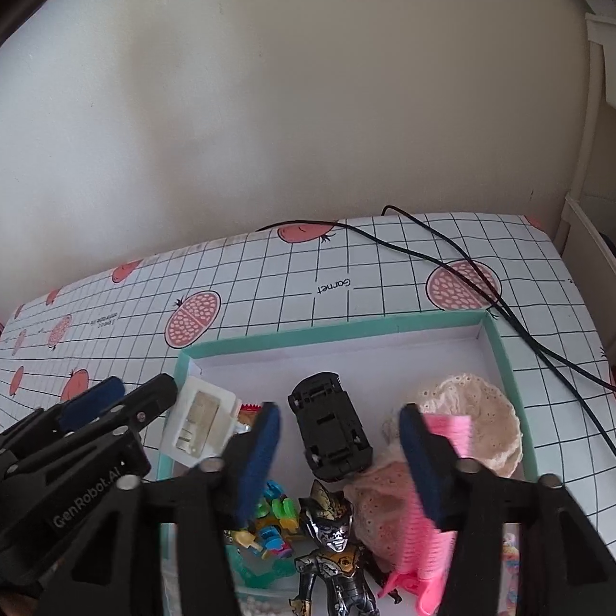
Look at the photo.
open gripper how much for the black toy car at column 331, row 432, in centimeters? 3.4 cm
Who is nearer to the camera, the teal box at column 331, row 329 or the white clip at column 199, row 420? The white clip
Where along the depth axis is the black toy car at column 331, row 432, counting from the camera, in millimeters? 157 mm
